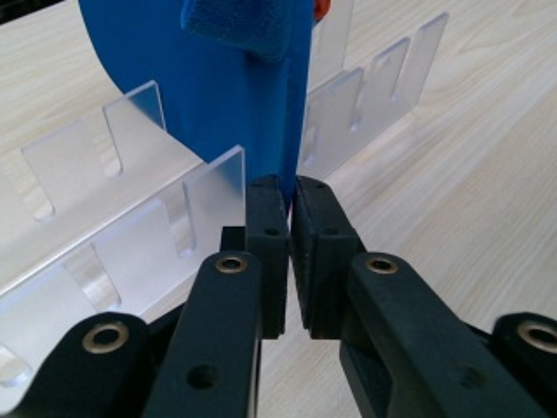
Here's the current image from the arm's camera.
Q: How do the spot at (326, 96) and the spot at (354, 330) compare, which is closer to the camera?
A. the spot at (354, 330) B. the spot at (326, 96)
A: A
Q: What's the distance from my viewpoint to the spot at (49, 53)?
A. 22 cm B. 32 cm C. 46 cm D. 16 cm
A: B
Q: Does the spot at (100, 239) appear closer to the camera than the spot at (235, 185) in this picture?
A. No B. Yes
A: B
